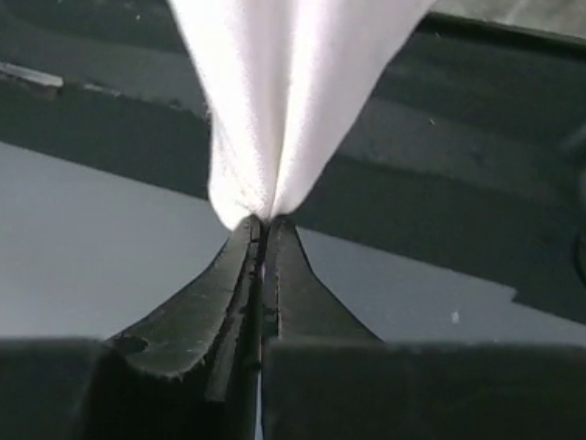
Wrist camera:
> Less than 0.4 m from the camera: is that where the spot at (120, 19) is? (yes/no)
yes
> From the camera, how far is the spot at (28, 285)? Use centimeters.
The camera is 46 cm from the spot at (28, 285).
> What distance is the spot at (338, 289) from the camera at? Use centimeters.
About 33 cm from the camera.
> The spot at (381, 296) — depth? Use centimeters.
Roughly 32 cm from the viewpoint.
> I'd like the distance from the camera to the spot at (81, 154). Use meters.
I'd estimate 0.34 m.
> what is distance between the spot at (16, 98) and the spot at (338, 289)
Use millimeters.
About 206 mm.
